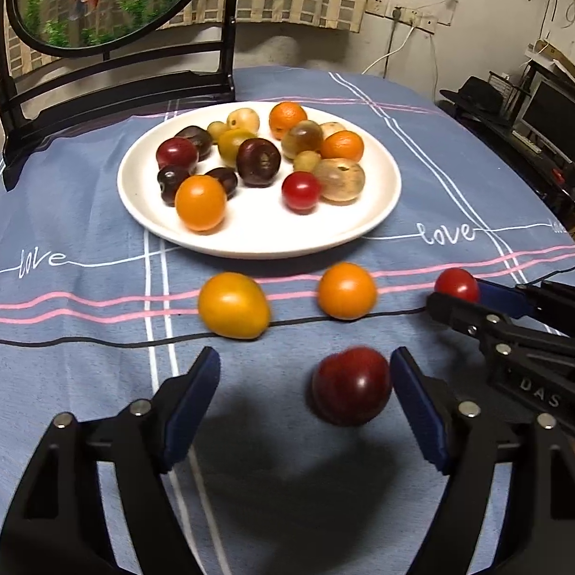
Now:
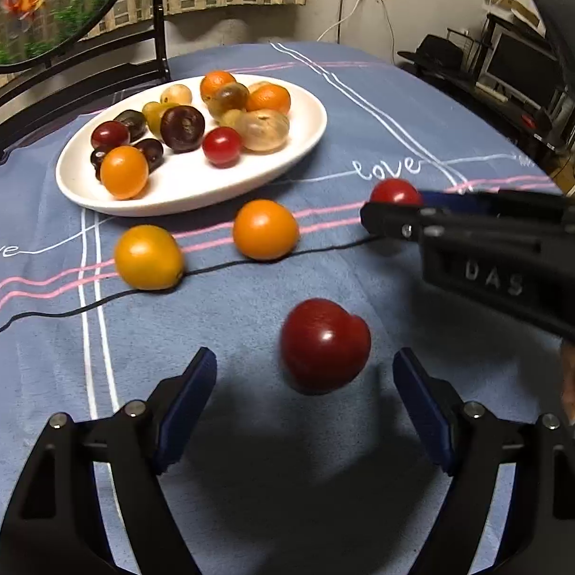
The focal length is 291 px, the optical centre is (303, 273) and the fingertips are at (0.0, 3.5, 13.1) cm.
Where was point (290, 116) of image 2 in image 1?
[364, 166]
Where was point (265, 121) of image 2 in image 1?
[345, 172]
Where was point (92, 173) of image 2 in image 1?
[158, 193]
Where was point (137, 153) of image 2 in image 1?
[216, 185]
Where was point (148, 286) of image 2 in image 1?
[231, 335]
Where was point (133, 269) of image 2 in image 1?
[222, 320]
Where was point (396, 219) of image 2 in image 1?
[464, 318]
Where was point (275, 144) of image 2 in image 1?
[351, 197]
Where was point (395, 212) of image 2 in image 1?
[463, 310]
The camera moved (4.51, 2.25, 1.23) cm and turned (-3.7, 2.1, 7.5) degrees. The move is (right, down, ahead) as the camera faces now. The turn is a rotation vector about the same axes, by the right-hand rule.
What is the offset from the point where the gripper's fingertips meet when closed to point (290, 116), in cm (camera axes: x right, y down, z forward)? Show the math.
Match in image 1: (364, 166)
Lens distortion: too large to triangulate
Depth ~ 26.8 cm
Right of the camera ~ -1.3 cm
Down from the camera ~ -16.2 cm
Offset = (right, down, depth) - fingertips = (-1.3, -16.2, 26.8) - (0.0, 3.5, 13.1) = (-1.3, -19.7, 13.7) cm
Would the fingertips close on that exact spot? no
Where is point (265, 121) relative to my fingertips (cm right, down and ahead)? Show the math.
Match in image 1: (345, 172)
Lens distortion: too large to triangulate
Depth ~ 21.2 cm
Right of the camera ~ -3.0 cm
Down from the camera ~ -12.4 cm
Offset = (right, down, depth) - fingertips = (-3.0, -12.4, 21.2) - (0.0, 3.5, 13.1) = (-3.0, -15.9, 8.1) cm
Would the fingertips close on that exact spot? no
